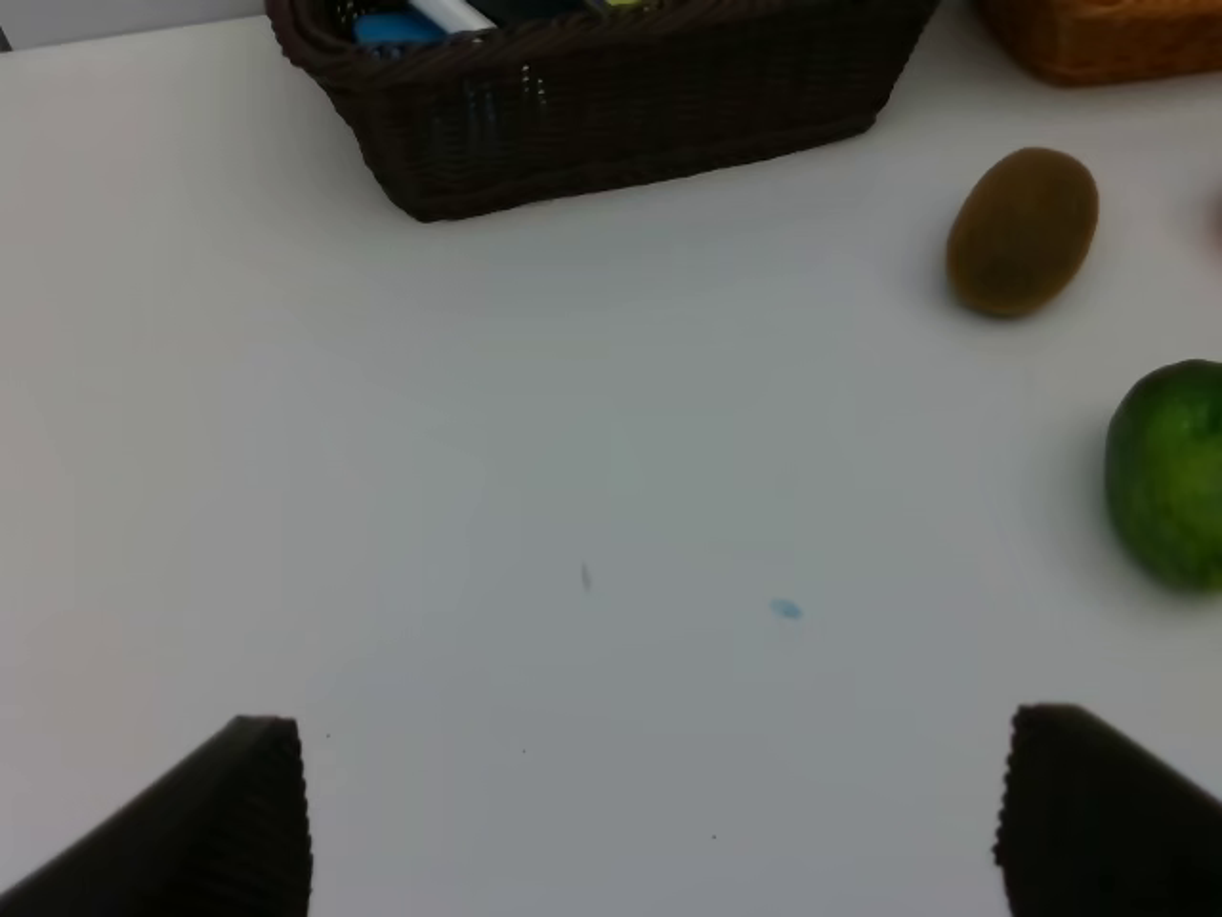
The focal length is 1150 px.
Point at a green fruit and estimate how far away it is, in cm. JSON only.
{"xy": [1165, 434], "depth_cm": 38.6}
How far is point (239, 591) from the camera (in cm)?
40.7
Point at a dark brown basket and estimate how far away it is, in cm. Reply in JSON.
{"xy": [482, 123], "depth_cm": 47.2}
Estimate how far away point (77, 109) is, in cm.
56.7
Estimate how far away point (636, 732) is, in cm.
37.8
